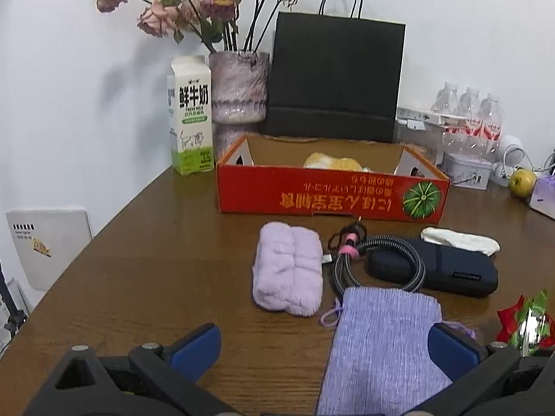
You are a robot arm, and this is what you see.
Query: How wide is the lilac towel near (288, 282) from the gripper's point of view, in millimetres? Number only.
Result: 57
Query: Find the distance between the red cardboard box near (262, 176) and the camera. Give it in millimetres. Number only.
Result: 416
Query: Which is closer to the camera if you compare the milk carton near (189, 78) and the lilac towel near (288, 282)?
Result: lilac towel
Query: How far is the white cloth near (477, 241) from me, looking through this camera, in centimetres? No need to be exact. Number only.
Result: 40
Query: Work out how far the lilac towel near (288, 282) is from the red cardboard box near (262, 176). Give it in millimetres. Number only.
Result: 204
